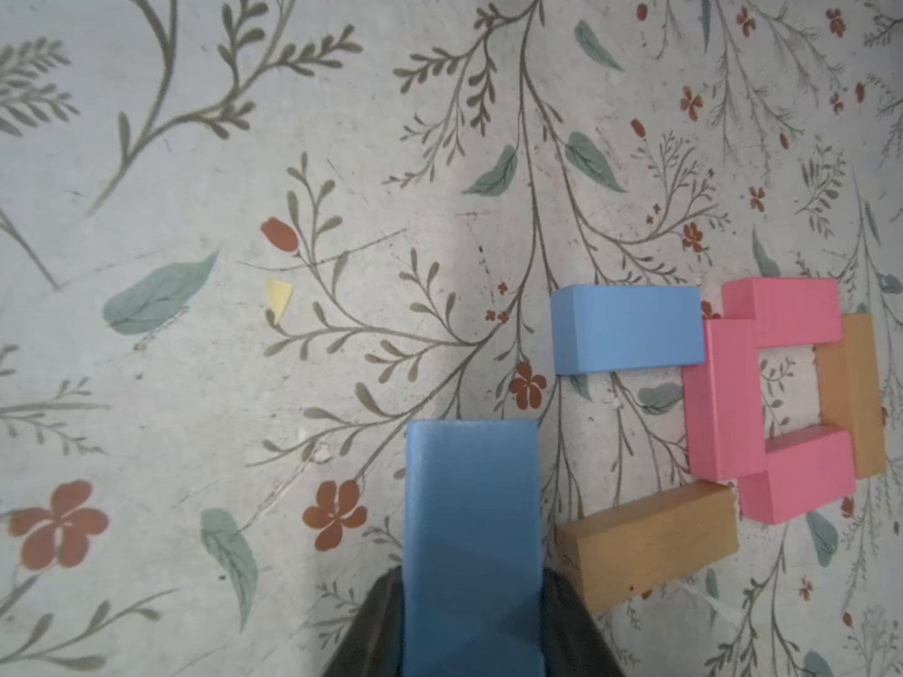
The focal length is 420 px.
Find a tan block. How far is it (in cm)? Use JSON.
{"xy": [848, 372], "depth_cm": 20.5}
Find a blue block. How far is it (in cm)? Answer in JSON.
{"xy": [473, 669], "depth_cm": 7.6}
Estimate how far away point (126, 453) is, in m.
0.107
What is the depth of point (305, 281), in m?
0.126
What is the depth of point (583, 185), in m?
0.167
